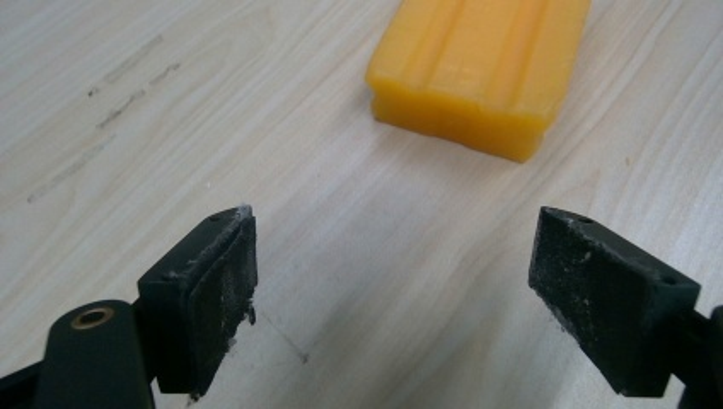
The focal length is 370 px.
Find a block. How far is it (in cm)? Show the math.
Location: (483, 72)
Opposite edges: (385, 35), (569, 85)
Apparent size = √((569 − 385)² + (85 − 35)²) = 191 px
Real size ≈ 6.9 cm
Depth = focal length × real size ÷ apparent size = 370 × 6.9 ÷ 191 = 13.4 cm
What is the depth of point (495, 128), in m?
0.134
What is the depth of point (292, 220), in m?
0.153
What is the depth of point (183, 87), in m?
0.192
